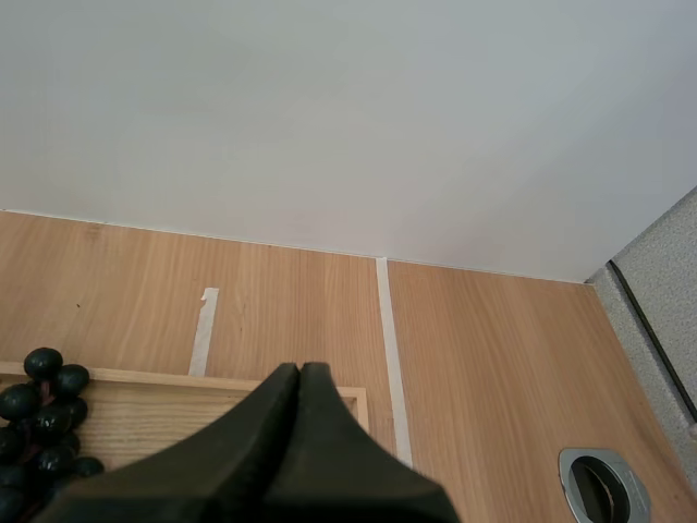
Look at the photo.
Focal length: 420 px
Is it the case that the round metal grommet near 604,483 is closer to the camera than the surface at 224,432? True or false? false
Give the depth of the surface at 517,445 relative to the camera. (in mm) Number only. 359
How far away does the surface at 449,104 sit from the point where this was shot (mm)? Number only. 311
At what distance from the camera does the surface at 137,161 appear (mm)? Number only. 340
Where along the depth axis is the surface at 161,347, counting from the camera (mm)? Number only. 335
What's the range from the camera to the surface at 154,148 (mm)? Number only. 330
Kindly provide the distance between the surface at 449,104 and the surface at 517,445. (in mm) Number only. 287
